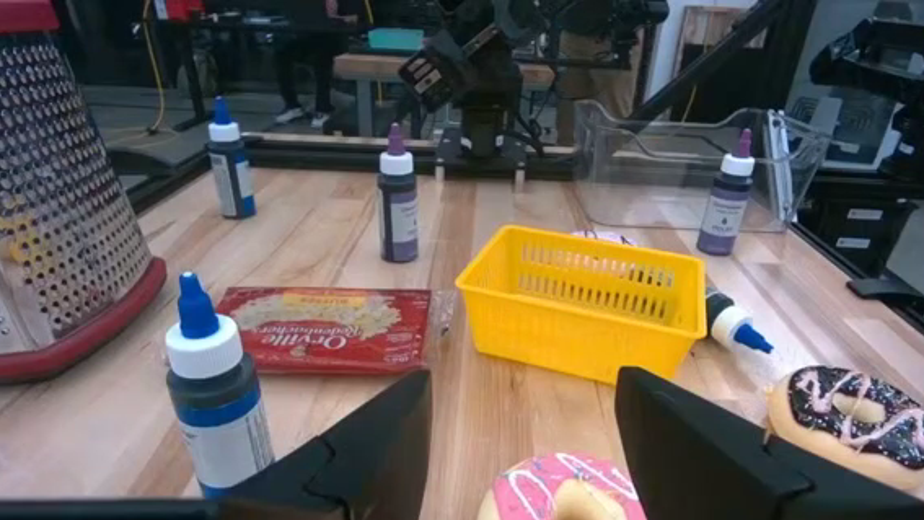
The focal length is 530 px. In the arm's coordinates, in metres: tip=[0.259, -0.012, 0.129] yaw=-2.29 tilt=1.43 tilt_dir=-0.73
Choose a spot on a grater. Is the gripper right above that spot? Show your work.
Grater: pixel (61, 274)
Where the gripper would land: below the image
Offset right in the image ≈ -0.265 m
Offset up in the image ≈ 0.201 m
Image right, in the arm's axes = (cos(yaw), sin(yaw)) = (cos(-2.29), sin(-2.29)) = (-0.659, -0.752)
Image up, in the arm's axes = (-sin(yaw), cos(yaw)) = (0.752, -0.659)
Move = offset right × image right + offset up × image up = -0.265 × (-0.659, -0.752) + 0.201 × (0.752, -0.659) = (0.326, 0.067) m
Goal = tip + move = (0.259, -0.012) + (0.326, 0.067) = (0.585, 0.055) m
Distance to move = √(0.326² + 0.067²) = 0.333 m
Lined up (within 0.02 m)? 0.333 ≥ 0.02, so no
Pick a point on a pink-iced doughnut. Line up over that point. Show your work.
Pink-iced doughnut: pixel (567, 491)
Where the gripper would land: below the image
Offset right in the image ≈ 0.033 m
Offset up in the image ≈ 0.081 m
Image right, in the arm's axes = (cos(yaw), sin(yaw)) = (cos(-2.29), sin(-2.29)) = (-0.659, -0.752)
Image up, in the arm's axes = (-sin(yaw), cos(yaw)) = (0.752, -0.659)
Move = offset right × image right + offset up × image up = 0.033 × (-0.659, -0.752) + 0.081 × (0.752, -0.659) = (0.039, -0.078) m
Goal = tip + move = (0.259, -0.012) + (0.039, -0.078) = (0.298, -0.090) m
Distance to move = √(0.039² + (-0.078)²) = 0.087 m
Lined up already (within 0.02 m)? 0.087 ≥ 0.02, so no
